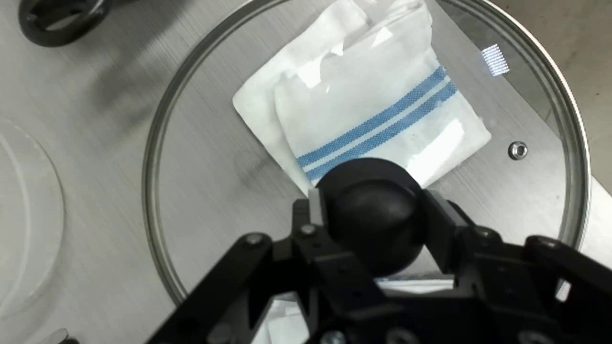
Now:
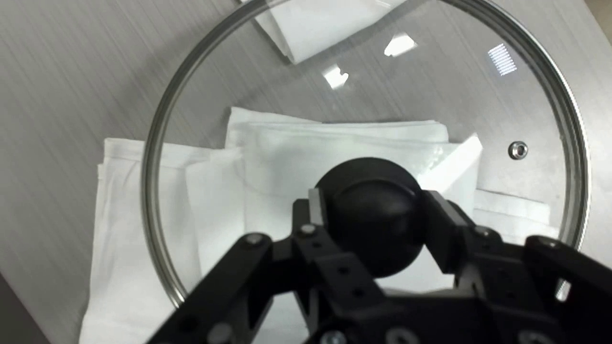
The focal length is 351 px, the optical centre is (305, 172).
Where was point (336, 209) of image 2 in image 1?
on the gripper
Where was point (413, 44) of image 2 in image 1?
hidden
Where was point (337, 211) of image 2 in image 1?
on the gripper
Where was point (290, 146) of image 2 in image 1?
hidden
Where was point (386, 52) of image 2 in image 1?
hidden
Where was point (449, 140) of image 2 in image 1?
hidden
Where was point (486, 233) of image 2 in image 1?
on the gripper
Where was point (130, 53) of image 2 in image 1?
[221, 226]
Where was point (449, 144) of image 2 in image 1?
hidden
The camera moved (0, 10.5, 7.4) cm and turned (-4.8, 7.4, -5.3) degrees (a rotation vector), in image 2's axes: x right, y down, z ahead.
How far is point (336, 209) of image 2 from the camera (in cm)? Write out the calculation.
Same point in image 1: it moves with the camera, so can't triangulate
Depth by eye: about 15.4 cm
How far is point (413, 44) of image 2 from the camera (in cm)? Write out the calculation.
Same point in image 1: hidden, so can't triangulate
Depth by eye: about 25.4 cm
